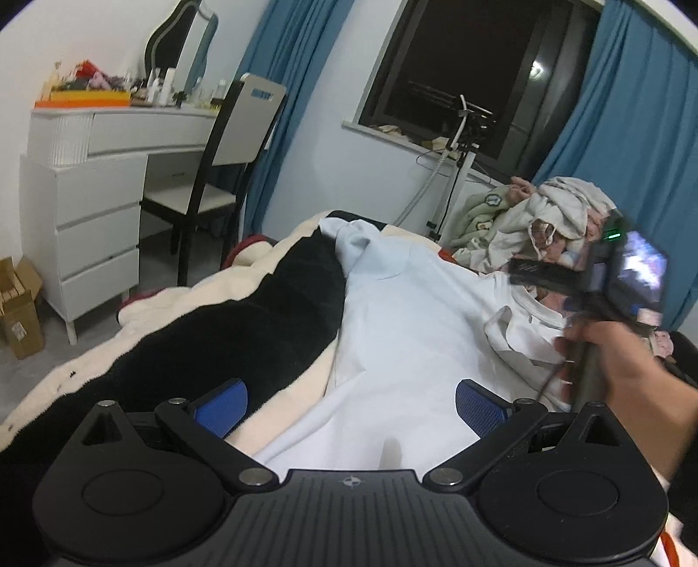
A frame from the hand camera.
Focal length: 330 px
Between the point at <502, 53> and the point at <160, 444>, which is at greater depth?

The point at <502, 53>.

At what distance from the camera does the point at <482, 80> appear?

1.32 m.

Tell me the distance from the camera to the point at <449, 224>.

1.47 m.

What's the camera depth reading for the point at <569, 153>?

1.19 m.

